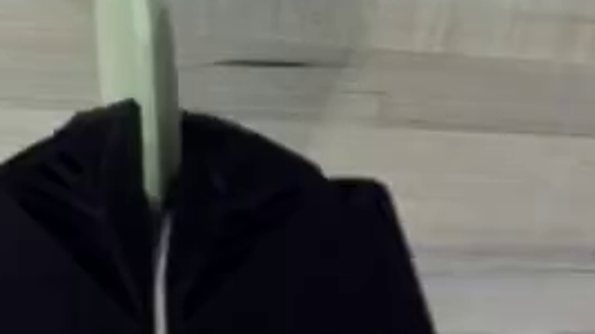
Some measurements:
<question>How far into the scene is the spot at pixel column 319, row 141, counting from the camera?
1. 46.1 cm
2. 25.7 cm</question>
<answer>1.</answer>
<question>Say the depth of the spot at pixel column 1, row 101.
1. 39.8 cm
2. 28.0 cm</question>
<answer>1.</answer>
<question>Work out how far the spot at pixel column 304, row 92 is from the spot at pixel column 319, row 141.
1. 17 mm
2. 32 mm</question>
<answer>2.</answer>
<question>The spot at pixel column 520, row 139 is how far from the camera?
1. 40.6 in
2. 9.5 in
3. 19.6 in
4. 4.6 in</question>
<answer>3.</answer>
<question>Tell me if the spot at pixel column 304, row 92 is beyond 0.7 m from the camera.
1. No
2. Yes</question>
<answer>1.</answer>
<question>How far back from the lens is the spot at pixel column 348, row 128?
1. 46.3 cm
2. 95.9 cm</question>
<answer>1.</answer>
